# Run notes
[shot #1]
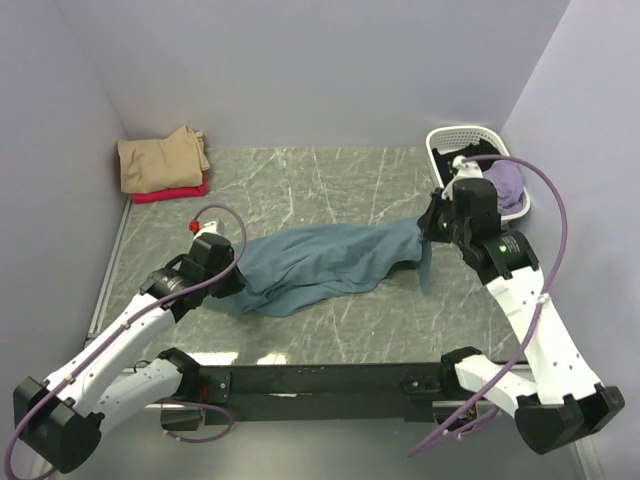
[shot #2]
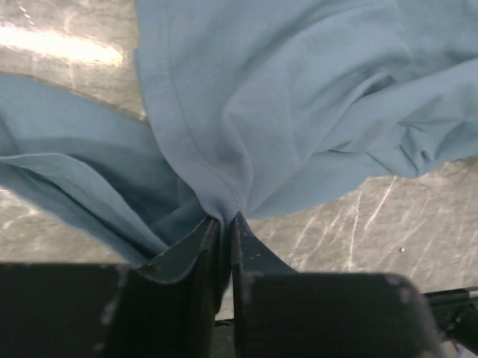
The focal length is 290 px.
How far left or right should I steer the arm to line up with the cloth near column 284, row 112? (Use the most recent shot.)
right: 1.6 in

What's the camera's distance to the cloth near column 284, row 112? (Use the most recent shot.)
9.2 in

